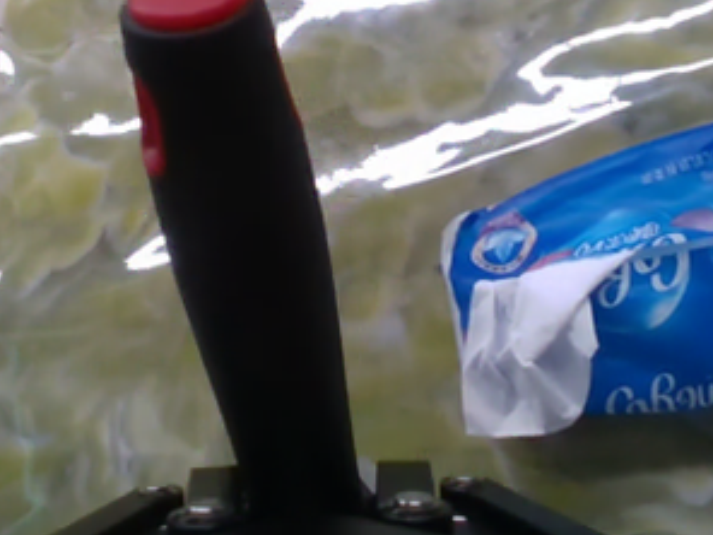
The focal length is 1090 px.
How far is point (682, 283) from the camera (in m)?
0.409
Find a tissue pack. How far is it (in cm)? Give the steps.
Pixel: (644, 297)
Endpoints: (595, 162), (666, 410)
Size in pixels = sqrt((666 - 595)^2 + (410 - 162)^2) = 258 px
Physical size: about 10.5 cm
Distance = focal length * physical size / size in pixels = 1090 * 10.5 / 258 = 44.4 cm
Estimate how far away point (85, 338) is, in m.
0.629
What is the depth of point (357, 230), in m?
0.556
